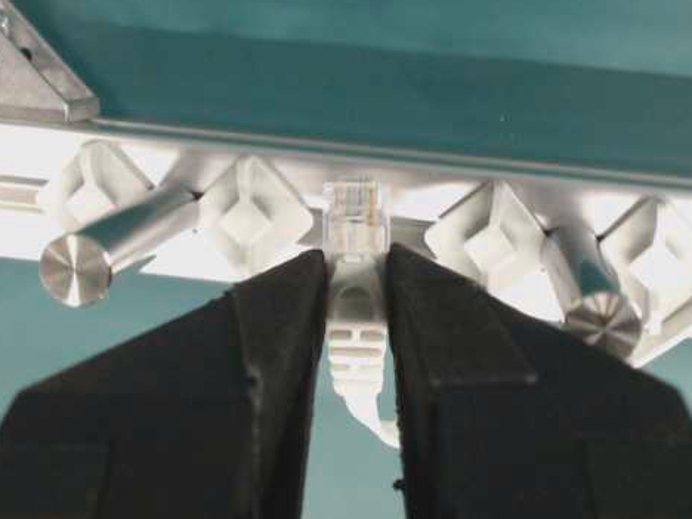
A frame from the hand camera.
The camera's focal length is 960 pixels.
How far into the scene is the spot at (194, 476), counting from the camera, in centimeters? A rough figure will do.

8

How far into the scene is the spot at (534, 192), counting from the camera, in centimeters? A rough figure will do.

19

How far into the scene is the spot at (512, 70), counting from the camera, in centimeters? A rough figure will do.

22

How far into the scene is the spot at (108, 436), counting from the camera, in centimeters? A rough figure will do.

8

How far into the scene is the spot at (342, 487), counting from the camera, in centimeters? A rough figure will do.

24

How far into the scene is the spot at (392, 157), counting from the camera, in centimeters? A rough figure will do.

20

